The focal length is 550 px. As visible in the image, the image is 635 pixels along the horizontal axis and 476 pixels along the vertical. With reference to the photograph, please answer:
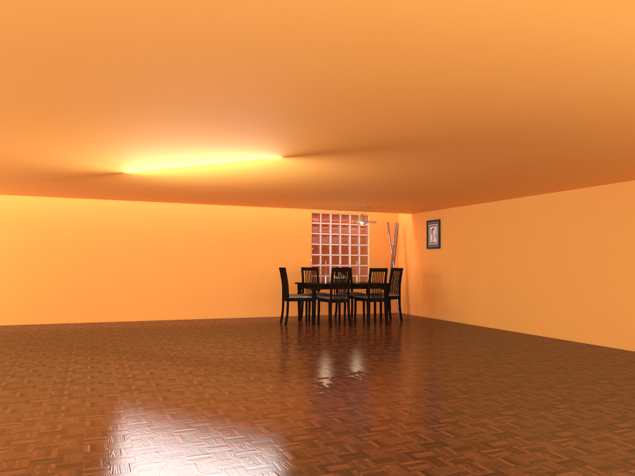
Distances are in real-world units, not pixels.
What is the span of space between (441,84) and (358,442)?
1.76 meters

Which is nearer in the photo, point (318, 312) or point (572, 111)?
point (572, 111)

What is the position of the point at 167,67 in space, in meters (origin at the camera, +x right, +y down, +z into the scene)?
(-0.66, -0.75, 2.42)

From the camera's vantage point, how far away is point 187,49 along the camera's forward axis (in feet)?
7.26

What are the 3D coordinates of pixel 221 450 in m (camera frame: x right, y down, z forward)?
(-0.44, 0.97, 2.51)

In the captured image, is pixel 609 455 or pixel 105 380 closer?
pixel 609 455

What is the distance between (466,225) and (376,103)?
542cm

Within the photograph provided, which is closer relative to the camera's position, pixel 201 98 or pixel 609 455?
pixel 609 455

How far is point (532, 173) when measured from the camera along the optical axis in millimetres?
5143

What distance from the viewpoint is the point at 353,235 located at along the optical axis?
30.9ft

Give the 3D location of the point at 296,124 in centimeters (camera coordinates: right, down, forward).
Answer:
(-13, -70, 339)

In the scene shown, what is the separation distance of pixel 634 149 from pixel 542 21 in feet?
8.59

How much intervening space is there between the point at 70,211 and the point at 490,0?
7218 mm

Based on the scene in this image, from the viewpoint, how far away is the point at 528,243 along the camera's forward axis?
270 inches

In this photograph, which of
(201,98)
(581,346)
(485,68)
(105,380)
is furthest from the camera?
(581,346)

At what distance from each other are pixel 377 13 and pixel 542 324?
5653 mm

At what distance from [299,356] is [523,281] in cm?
337

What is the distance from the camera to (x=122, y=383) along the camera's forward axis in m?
3.89

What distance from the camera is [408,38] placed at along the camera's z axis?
2.10 m

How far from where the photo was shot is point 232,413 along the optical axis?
314 centimetres

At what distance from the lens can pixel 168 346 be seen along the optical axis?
560cm

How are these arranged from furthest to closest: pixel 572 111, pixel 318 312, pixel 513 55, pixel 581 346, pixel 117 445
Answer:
pixel 318 312, pixel 581 346, pixel 572 111, pixel 117 445, pixel 513 55

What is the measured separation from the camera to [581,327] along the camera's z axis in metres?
6.09
